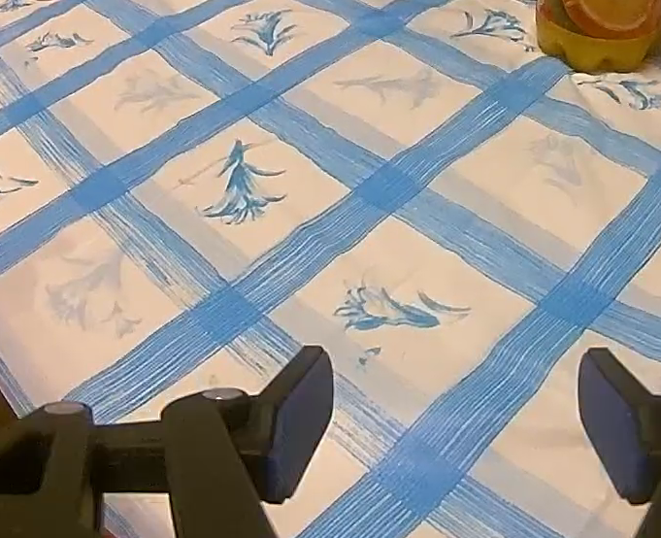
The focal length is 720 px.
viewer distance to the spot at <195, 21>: 19.7 in
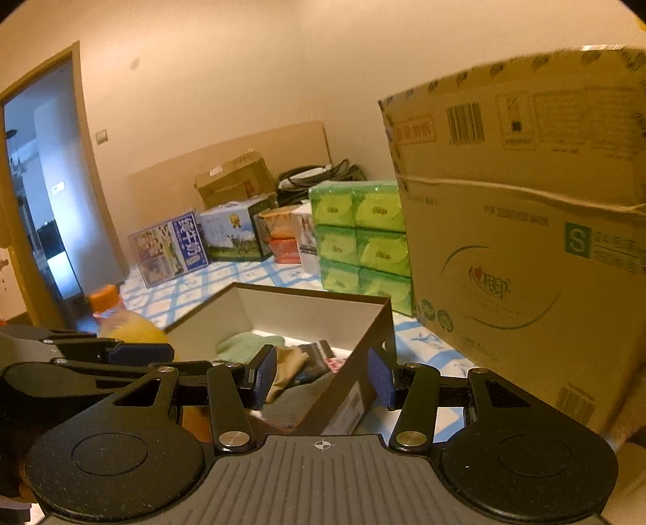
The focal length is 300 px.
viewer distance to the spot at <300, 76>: 67.3 in
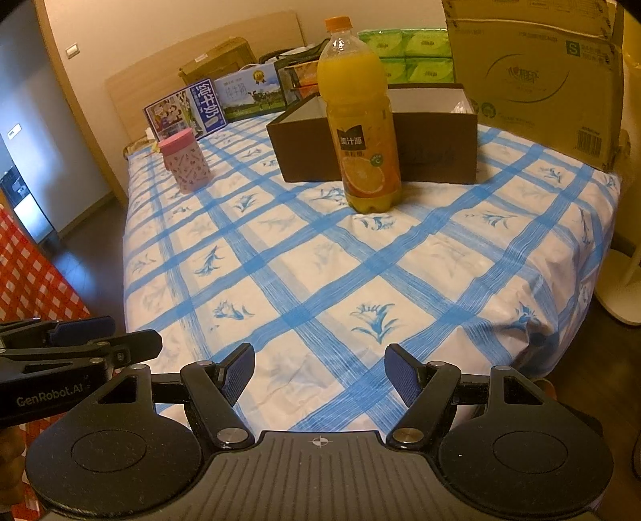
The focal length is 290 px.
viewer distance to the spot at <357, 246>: 14.6 in
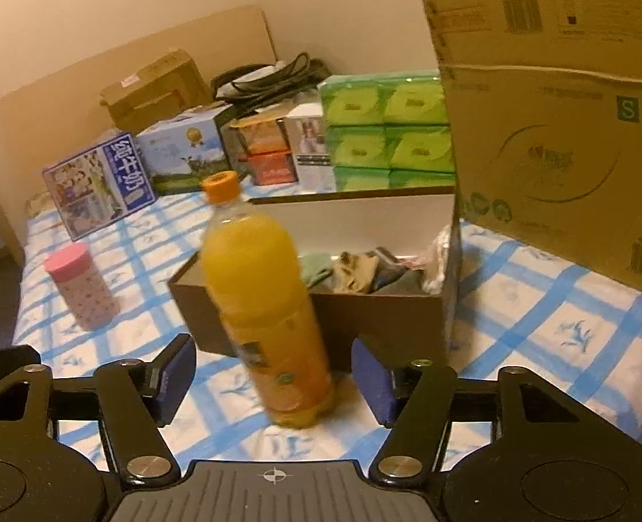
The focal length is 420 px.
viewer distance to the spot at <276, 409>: 16.9 in
